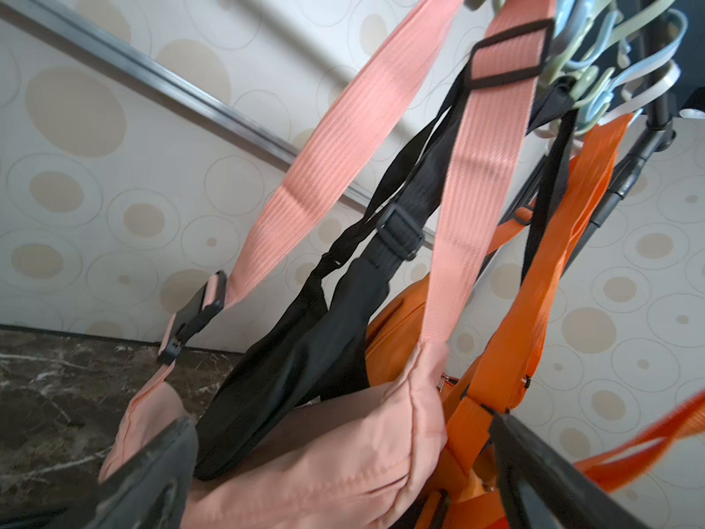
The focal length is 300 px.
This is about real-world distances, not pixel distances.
Between the spot at pixel (80, 126) and the spot at pixel (184, 459), the distance is 0.511 m.
Seen from the camera, the spot at pixel (4, 489) lies at a depth of 0.294 m.
The camera's distance to the spot at pixel (448, 460) comes out to 0.215 m.
The camera sees the spot at pixel (502, 105) at a depth of 0.175 m.
The spot at pixel (11, 258) lies at roughly 0.423 m from the camera.
Of the spot at pixel (80, 126) and the spot at pixel (184, 459), the one in front from the camera's view is the spot at pixel (184, 459).
The vector from the spot at pixel (11, 258) to the spot at pixel (448, 460) has a length of 0.633 m.
The actual distance between the spot at pixel (4, 489) and the spot at pixel (502, 105) is close to 0.557 m.
